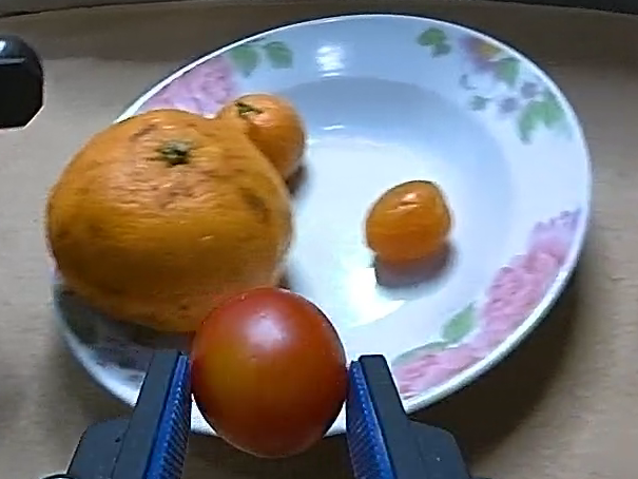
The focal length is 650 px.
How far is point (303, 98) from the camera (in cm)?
25.8
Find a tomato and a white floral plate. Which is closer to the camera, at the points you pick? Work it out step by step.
Tomato: pixel (270, 377), depth: about 11.2 cm
White floral plate: pixel (400, 100), depth: about 24.2 cm
Depths: 11.2 < 24.2
Answer: tomato
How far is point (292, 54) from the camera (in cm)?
26.4
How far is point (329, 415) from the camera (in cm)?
11.5
